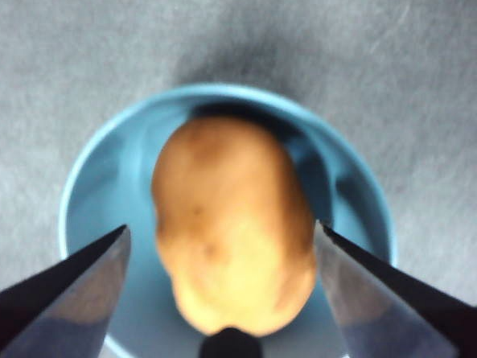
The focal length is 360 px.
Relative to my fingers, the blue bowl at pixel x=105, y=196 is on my left.
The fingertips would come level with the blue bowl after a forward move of 0.026 metres.
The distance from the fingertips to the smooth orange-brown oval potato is 0.009 metres.
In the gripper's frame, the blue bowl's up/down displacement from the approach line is 0.002 metres up.
